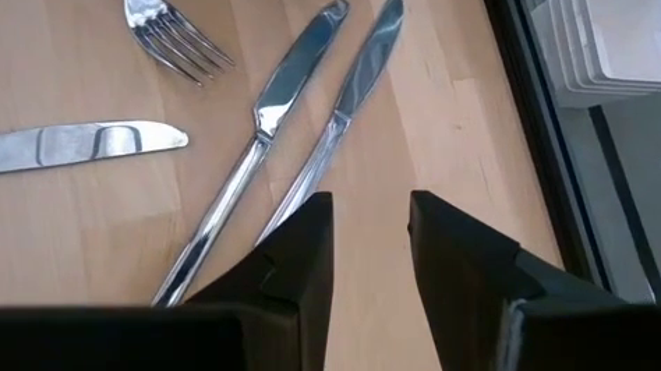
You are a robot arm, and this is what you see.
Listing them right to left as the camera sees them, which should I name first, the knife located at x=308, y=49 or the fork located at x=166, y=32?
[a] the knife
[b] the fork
[a]
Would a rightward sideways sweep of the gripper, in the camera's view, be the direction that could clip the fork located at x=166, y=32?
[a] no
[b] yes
[a]
